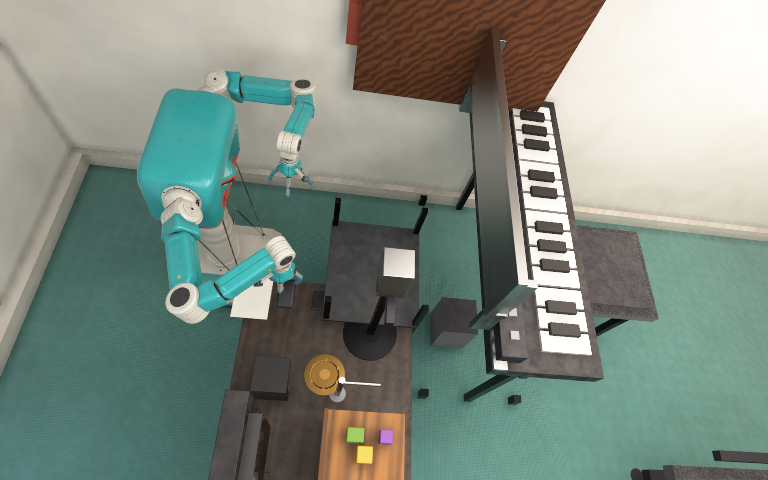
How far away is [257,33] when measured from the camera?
193.3 cm

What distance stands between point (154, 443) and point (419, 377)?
4.188 ft

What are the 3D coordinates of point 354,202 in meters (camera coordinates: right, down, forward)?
(-0.181, -0.230, 2.860)

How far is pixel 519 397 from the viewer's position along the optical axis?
236.7cm

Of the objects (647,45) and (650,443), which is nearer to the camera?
(647,45)

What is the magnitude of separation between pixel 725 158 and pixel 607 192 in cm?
59.9

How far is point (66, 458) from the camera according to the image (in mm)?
2030

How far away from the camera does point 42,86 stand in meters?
2.24

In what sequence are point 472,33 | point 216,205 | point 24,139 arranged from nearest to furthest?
1. point 216,205
2. point 472,33
3. point 24,139

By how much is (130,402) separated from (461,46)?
215.0 centimetres

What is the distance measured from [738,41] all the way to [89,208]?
3.20 meters

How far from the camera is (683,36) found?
1870 mm

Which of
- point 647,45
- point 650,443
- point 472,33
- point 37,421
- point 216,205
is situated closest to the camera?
point 216,205

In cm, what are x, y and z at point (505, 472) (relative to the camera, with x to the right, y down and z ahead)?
(59.0, 113.0, 226.7)

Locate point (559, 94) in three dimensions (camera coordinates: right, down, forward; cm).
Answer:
(81.3, -67.4, 216.2)

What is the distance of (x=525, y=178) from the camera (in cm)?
194.5

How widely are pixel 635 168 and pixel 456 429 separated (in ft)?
5.69

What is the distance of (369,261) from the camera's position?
1.83 m

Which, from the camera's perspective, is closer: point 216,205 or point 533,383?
point 216,205

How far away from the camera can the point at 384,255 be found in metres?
1.18

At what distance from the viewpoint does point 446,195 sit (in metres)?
2.86

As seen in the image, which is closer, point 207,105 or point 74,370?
point 207,105

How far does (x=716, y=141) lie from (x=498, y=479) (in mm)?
2031
